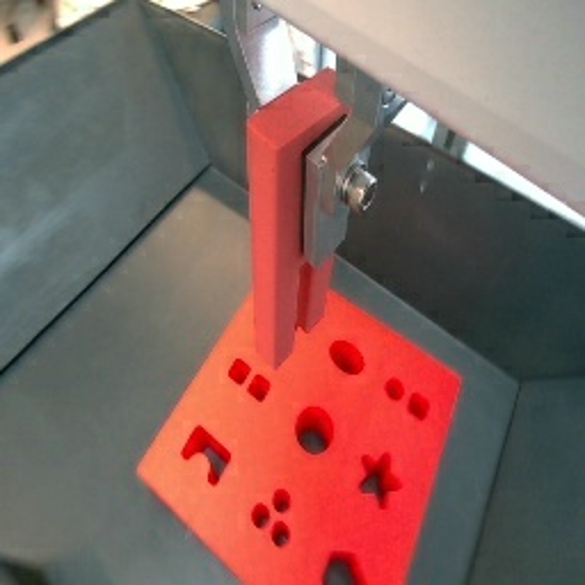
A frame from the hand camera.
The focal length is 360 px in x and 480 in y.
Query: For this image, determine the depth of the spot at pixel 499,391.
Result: 41.0 cm.
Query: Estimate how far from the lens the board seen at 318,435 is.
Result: 37.2 cm.
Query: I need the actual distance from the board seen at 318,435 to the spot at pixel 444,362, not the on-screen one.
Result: 17.2 cm.
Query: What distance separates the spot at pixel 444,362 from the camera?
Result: 42.5 cm.
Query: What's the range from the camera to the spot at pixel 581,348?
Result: 35.5 cm.
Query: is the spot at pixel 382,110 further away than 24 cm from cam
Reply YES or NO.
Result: NO.
